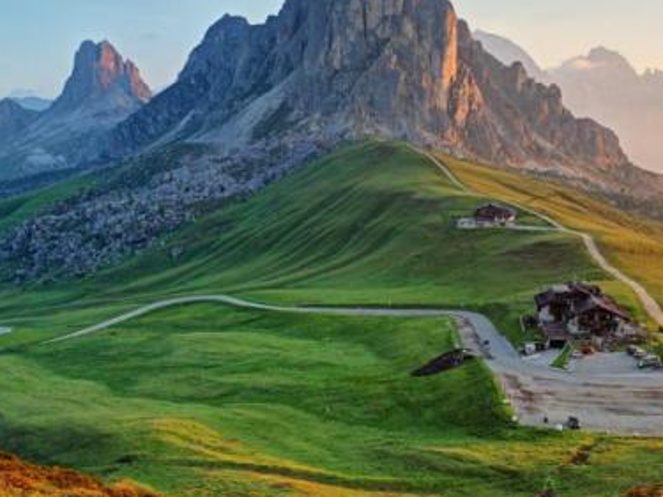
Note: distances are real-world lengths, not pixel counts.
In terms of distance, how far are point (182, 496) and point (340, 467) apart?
12.4m

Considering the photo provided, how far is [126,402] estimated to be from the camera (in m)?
84.2

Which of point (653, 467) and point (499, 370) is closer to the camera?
point (653, 467)

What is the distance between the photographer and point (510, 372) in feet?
254

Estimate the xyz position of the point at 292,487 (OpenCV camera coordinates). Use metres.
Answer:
(-2.35, 16.35, 50.49)

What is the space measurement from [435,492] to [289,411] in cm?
2694

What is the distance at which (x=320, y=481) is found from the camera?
174ft

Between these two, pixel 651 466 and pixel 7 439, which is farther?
pixel 7 439

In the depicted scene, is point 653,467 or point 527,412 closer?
point 653,467

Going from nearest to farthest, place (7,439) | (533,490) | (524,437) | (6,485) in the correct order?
(6,485), (533,490), (524,437), (7,439)

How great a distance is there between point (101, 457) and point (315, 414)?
67.4 ft

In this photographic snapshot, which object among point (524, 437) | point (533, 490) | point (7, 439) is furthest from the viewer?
point (7, 439)

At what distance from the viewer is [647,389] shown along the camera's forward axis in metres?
69.6

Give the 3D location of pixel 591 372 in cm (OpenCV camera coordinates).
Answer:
(2912, 1409, 7636)

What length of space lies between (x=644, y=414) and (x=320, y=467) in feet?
101

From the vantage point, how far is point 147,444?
60.9m

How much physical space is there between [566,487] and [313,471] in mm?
18820

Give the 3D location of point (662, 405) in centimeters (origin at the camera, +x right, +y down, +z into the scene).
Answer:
(3214, 1556, 6548)

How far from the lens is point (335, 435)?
66.3 m

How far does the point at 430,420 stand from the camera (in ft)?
227

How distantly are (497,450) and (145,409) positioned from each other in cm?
3872

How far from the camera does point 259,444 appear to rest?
6341 centimetres

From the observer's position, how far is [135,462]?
5781 cm
